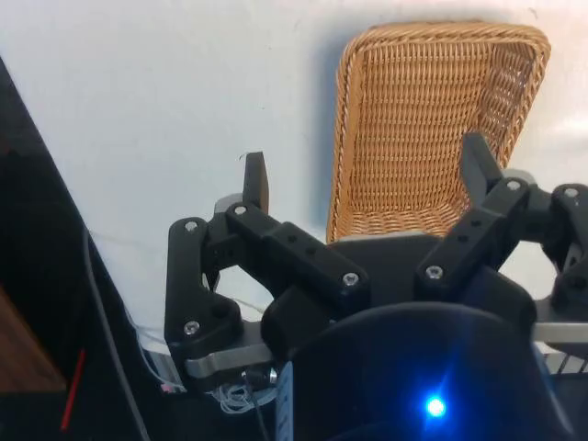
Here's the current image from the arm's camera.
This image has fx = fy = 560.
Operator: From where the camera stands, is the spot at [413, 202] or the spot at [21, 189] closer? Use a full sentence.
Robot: Of the spot at [413, 202] and the spot at [21, 189], the camera is closer to the spot at [413, 202].
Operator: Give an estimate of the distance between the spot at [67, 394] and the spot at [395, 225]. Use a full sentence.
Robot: The straight-line distance between the spot at [67, 394] and the spot at [395, 225] is 823 mm.
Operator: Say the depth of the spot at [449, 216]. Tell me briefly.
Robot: The depth at the spot at [449, 216] is 708 mm.
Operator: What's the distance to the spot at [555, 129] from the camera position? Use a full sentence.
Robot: The estimated depth of the spot at [555, 129] from the camera is 635 mm.
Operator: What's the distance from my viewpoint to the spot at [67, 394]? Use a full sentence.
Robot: Looking through the camera, the spot at [67, 394] is about 1157 mm away.
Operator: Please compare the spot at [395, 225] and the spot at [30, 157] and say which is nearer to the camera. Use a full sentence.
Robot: Looking at the spot at [395, 225] and the spot at [30, 157], the camera sits closer to the spot at [395, 225].
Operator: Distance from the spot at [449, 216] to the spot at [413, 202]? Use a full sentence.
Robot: Between the spot at [413, 202] and the spot at [449, 216], the distance is 49 mm.
